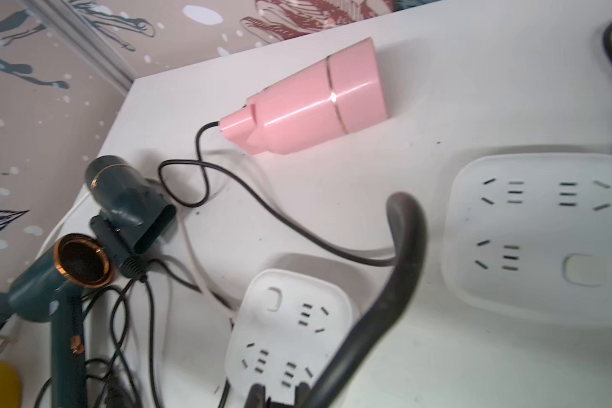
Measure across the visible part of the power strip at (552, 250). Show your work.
Real span ≈ 10.0 cm
Endpoints: (549, 322), (557, 152)
Span in pixels = √((557 − 549)² + (322 − 152)²) = 170 px
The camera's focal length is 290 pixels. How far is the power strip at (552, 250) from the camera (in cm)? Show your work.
Distance = focal length × real span ÷ span in pixels = 290 × 10.0 ÷ 170 = 17.1 cm
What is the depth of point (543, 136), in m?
0.214
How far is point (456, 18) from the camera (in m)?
0.285
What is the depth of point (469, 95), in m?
0.252
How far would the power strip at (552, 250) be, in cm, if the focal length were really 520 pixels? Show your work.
Distance = focal length × real span ÷ span in pixels = 520 × 10.0 ÷ 170 = 30.6 cm
